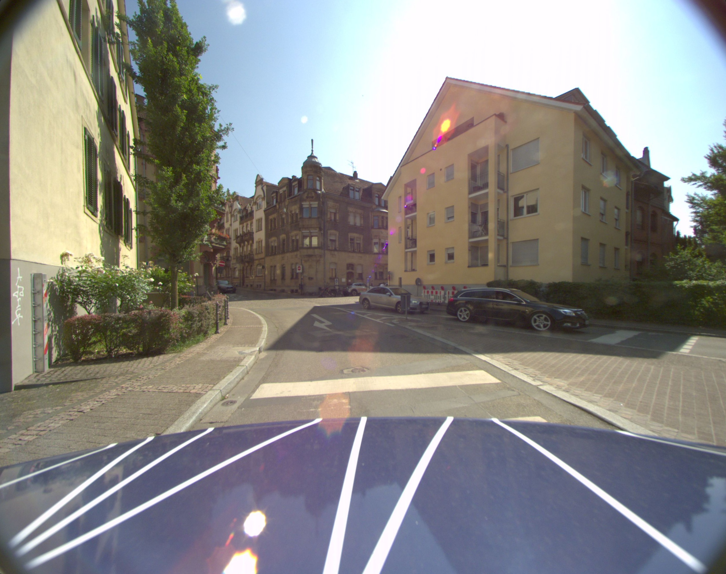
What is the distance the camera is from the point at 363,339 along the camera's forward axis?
777 cm

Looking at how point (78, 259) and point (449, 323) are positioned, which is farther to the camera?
point (449, 323)

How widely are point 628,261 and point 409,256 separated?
16503 mm

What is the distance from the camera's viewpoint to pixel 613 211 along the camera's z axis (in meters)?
16.6

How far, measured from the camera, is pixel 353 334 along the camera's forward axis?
27.7 ft

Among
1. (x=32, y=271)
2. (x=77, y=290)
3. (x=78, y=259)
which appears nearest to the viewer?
(x=32, y=271)

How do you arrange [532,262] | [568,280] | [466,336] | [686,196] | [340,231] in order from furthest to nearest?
[340,231] > [686,196] > [532,262] > [568,280] > [466,336]

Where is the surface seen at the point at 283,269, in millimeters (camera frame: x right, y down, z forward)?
(-10848, -2731, 34064)

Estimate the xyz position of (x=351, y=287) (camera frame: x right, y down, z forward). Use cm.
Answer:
(-146, -22, 2856)

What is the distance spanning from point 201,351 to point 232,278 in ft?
151

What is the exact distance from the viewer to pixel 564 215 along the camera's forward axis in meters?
13.0

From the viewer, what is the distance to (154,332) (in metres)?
4.92

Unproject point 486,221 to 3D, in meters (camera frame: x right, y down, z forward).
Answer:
(8.41, -4.66, 17.51)

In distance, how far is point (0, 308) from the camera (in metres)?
3.24

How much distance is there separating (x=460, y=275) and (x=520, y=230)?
420 cm

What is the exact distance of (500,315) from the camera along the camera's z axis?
9.21 meters

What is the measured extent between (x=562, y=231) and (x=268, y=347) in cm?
1491

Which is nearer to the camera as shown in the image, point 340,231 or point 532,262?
point 532,262

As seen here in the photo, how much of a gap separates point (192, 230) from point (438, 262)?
14397 millimetres

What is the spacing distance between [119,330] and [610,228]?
78.1 ft

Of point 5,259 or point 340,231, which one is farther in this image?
point 340,231

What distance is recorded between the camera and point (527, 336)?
832 cm

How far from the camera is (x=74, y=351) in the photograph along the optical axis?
4.34 m
